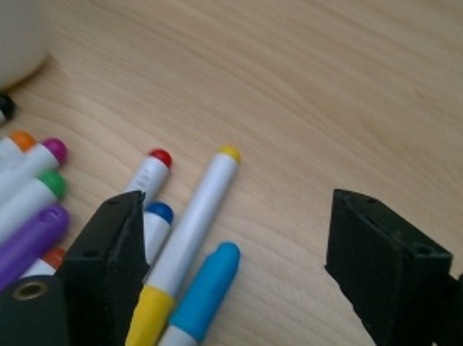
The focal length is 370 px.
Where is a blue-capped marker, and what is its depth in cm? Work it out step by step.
Location: (190, 321)
Edge pixels: (174, 313), (207, 330)
Span in pixels = sqrt((207 - 174)^2 + (330 - 313)^2) = 37 px
Actual span: about 1.6 cm
Distance = focal length * actual span / span in pixels = 370 * 1.6 / 37 = 16.0 cm
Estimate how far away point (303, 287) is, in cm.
18.4
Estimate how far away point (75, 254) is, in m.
0.070
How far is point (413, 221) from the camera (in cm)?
21.1
